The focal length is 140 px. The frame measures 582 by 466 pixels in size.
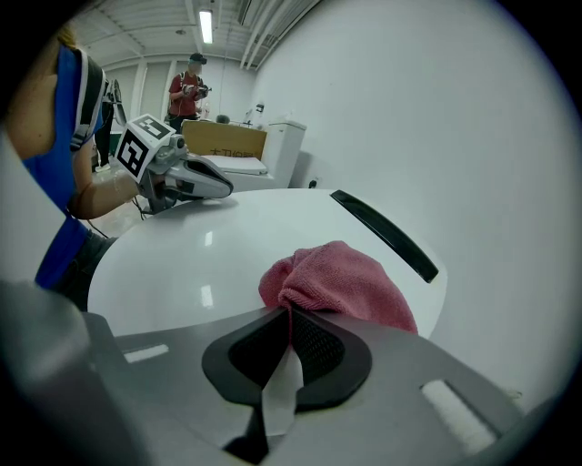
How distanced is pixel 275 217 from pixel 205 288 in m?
0.154

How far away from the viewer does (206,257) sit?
0.479 ft

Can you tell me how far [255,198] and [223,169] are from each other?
0.517 m

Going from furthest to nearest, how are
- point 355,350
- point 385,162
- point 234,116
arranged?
point 234,116 → point 385,162 → point 355,350

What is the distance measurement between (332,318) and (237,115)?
4230 mm

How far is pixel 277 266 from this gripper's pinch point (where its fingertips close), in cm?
3.2

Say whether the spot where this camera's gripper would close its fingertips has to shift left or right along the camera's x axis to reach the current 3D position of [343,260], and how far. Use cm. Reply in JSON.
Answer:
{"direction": "right", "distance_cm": 5.1}

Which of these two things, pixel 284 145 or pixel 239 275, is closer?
pixel 239 275

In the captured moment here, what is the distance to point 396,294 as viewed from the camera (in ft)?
0.338

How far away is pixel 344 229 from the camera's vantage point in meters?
0.238

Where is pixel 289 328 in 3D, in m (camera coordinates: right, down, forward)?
(-0.001, 0.073, 0.096)

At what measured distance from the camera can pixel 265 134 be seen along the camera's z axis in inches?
36.01

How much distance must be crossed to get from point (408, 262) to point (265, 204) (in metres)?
0.285

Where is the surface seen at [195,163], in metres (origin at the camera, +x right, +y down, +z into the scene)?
(-0.174, -0.130, 0.204)

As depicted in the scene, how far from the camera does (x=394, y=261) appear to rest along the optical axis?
194mm

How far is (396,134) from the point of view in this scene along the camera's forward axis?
1.174 ft

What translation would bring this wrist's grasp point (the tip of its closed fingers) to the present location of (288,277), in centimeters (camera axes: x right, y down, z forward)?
(0.5, -1.8, 0.4)

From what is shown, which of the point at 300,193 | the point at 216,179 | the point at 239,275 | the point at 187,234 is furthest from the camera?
the point at 300,193

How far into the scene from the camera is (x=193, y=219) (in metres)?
0.190

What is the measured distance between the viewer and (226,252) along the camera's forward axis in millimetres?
158

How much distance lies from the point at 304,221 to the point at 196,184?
7.48 inches

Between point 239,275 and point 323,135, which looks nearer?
point 239,275

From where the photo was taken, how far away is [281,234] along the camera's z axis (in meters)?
0.201

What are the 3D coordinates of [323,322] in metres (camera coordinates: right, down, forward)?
(0.020, 0.053, 0.074)

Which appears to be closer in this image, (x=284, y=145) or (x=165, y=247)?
(x=165, y=247)

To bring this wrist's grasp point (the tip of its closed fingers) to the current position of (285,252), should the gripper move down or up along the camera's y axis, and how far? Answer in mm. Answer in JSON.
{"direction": "up", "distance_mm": 31}

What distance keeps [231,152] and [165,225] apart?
3.402ft
